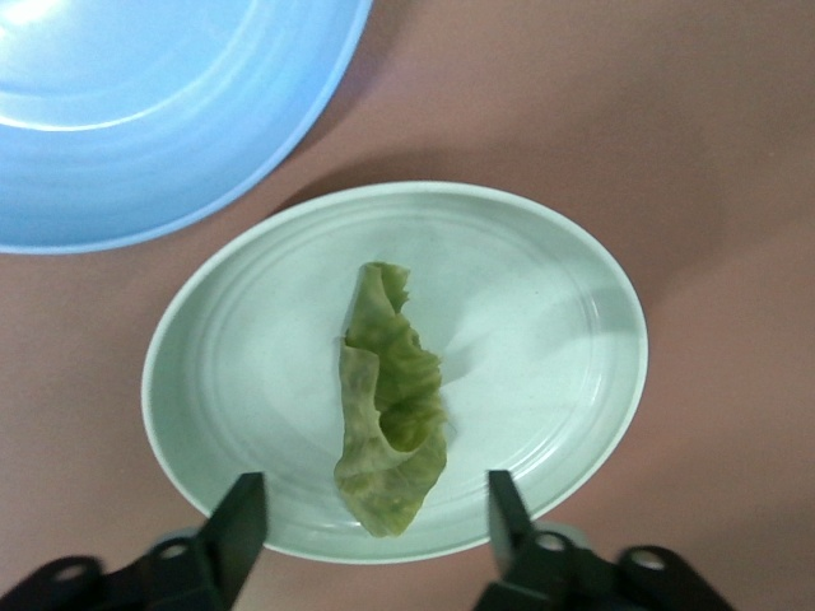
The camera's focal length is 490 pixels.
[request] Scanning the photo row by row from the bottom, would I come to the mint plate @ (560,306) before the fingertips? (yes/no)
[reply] no
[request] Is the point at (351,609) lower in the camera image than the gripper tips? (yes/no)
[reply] yes
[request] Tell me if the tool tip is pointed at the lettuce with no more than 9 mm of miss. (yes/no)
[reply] no
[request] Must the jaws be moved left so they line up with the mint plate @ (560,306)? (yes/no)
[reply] no
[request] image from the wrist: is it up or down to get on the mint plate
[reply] up
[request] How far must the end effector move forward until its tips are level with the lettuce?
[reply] 32 mm
